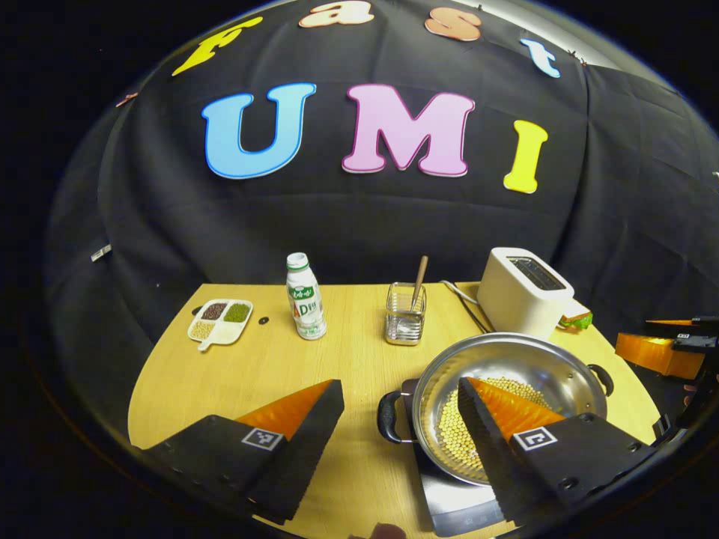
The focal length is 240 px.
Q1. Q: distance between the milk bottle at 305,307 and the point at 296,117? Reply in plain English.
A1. The straight-line distance between the milk bottle at 305,307 and the point at 296,117 is 55.0 cm.

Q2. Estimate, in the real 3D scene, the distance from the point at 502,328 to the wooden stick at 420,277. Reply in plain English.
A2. Straight-line distance, the point at 502,328 to the wooden stick at 420,277: 22.3 cm.

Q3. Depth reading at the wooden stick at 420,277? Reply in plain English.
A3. The wooden stick at 420,277 has a depth from the camera of 48.8 cm.

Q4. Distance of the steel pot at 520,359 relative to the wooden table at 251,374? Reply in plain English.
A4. As the crow flies, the wooden table at 251,374 to the steel pot at 520,359 is 48.2 cm.

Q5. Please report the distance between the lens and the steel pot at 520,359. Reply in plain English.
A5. The z-distance from the camera to the steel pot at 520,359 is 27.7 cm.

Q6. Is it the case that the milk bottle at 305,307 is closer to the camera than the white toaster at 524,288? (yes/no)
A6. no

